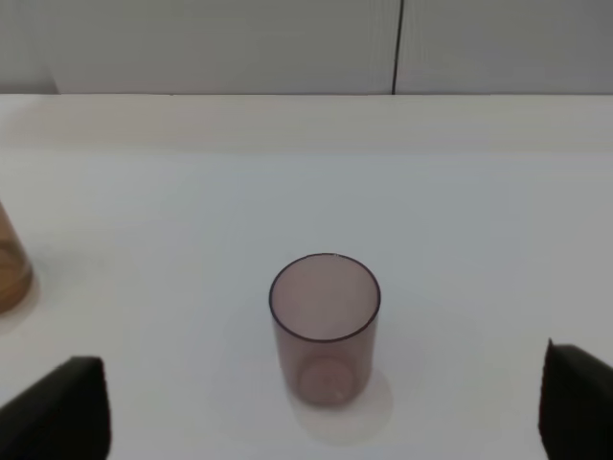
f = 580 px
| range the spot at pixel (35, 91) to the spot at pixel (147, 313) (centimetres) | 44.7 |
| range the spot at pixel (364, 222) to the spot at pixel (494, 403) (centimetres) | 19.8 |
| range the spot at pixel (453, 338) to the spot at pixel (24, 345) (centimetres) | 32.6 |
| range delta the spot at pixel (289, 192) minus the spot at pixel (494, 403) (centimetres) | 17.3 |
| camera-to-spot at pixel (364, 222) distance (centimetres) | 53.4 |
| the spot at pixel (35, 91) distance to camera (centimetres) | 76.4 |
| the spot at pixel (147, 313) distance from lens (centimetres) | 46.6 |
